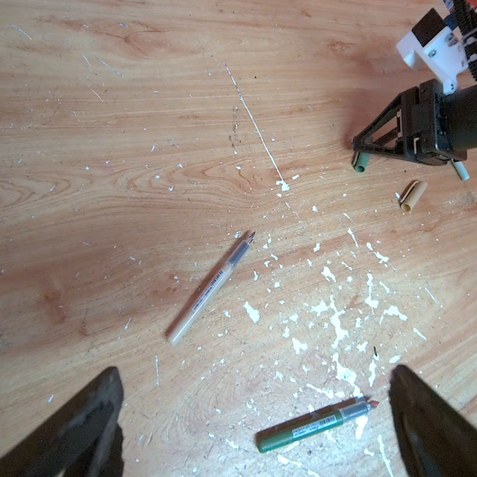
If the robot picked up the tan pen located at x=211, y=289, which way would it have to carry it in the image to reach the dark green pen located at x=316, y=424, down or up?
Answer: down
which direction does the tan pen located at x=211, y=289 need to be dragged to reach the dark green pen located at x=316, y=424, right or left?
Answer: right
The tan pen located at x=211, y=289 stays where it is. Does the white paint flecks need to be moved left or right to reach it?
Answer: left
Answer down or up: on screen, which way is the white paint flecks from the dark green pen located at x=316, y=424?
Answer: up
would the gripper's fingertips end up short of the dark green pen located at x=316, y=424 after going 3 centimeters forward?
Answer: yes
